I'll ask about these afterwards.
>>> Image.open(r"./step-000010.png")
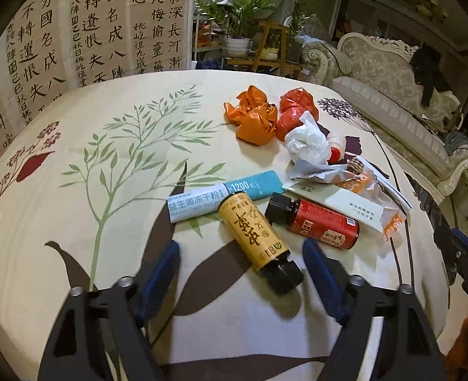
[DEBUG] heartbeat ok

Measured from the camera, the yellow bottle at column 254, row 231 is eleven centimetres away.
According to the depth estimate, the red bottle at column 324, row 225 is twelve centimetres from the camera.
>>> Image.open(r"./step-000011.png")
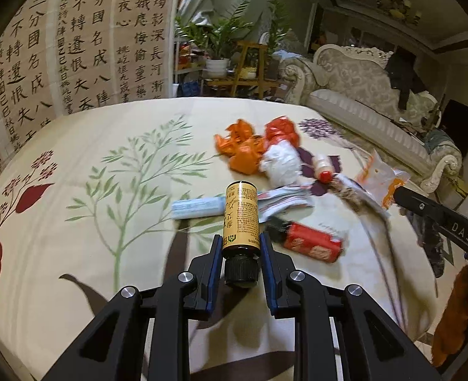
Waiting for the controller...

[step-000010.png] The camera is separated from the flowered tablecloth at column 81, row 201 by thirteen centimetres.
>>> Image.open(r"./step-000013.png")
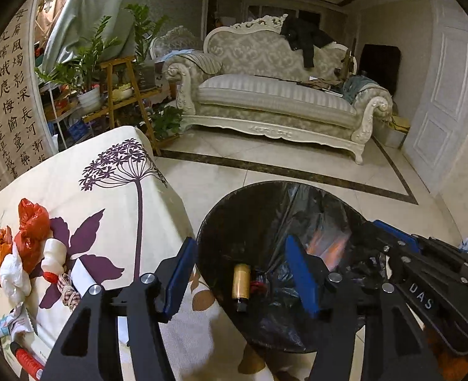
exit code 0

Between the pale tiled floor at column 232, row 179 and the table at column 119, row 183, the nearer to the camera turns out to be the table.
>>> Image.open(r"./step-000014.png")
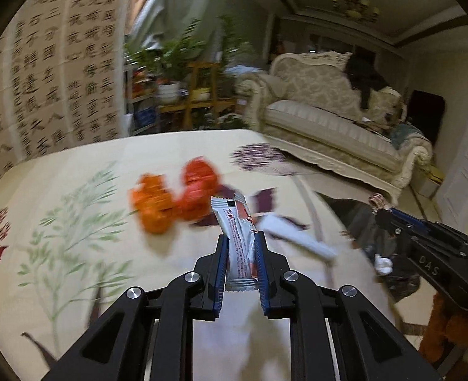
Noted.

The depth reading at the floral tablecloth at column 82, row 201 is twenty-two centimetres.
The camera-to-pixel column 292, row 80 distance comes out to one hundred seventy-nine centimetres.
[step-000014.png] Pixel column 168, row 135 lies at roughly forty centimetres from the camera.
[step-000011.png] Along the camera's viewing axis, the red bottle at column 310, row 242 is fourteen centimetres out.
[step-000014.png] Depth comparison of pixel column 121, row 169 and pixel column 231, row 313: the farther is pixel column 121, row 169.
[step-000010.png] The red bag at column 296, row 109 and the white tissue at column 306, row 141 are seven centimetres apart.
